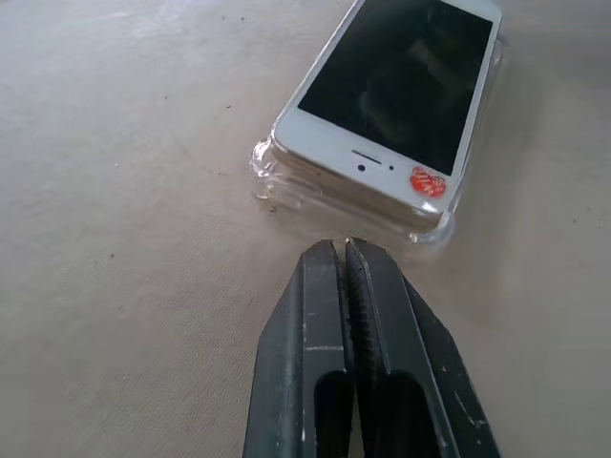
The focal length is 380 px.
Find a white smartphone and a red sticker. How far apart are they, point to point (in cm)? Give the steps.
White smartphone: pixel (368, 138), depth ≈ 10.9 cm
Red sticker: pixel (430, 185), depth ≈ 10.3 cm
Difference in the image plane ≈ 2.1 cm
Depth difference = 10.9 − 10.3 = 0.6 cm
Total distance = √(difference in the image plane² + depth difference²) = √(2.1² + 0.6²) = 2.2 cm
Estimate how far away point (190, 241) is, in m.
0.101
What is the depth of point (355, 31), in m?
0.131
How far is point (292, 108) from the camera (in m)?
0.111
